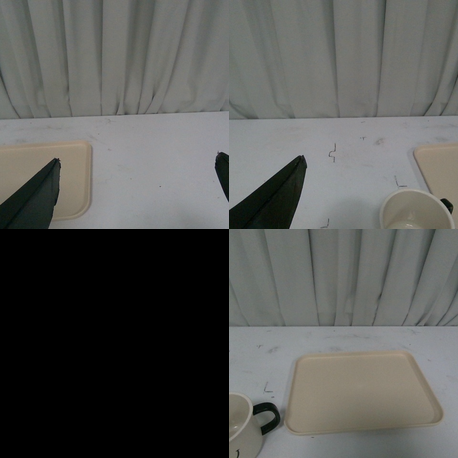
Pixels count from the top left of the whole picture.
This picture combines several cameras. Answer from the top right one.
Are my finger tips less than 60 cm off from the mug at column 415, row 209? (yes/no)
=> yes
